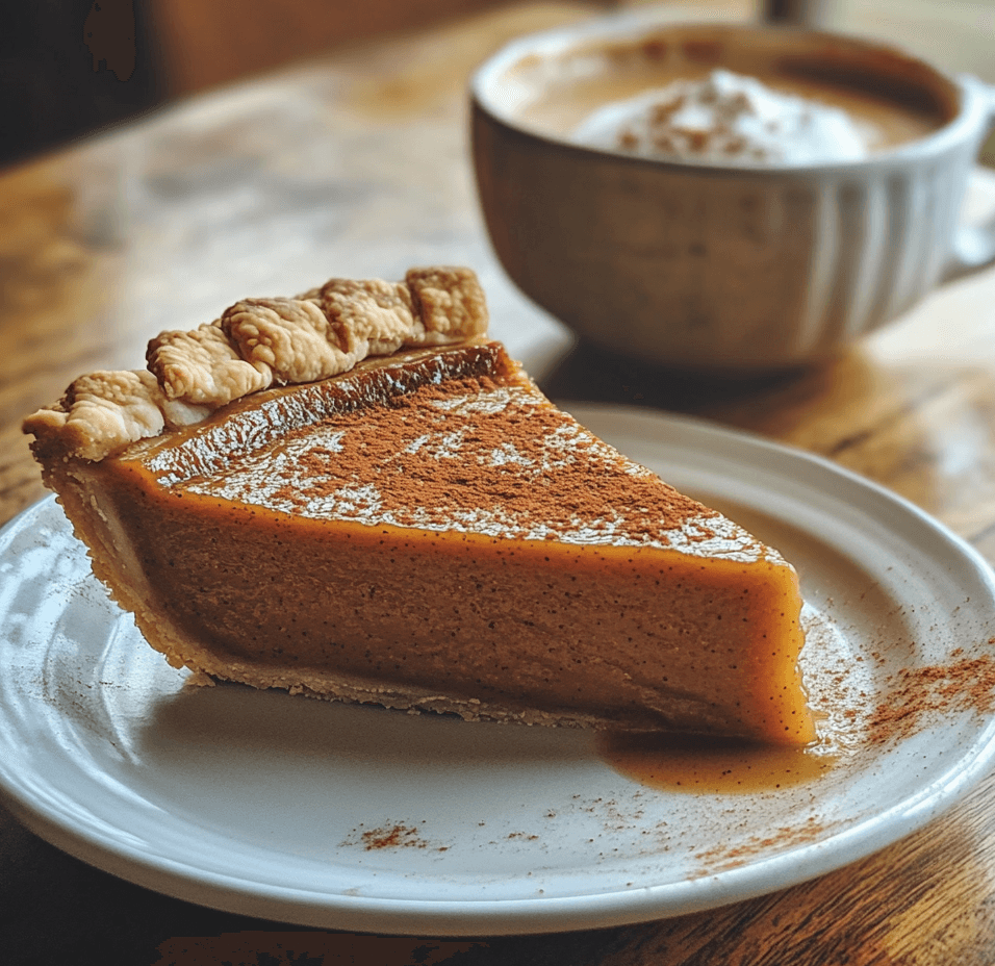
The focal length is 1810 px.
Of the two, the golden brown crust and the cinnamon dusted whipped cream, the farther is the cinnamon dusted whipped cream.
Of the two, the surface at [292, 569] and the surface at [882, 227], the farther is the surface at [882, 227].
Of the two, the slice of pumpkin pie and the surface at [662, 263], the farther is the surface at [662, 263].
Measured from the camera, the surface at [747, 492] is 0.31 m away.
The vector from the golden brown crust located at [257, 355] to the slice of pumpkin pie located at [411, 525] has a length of 0.04 m.
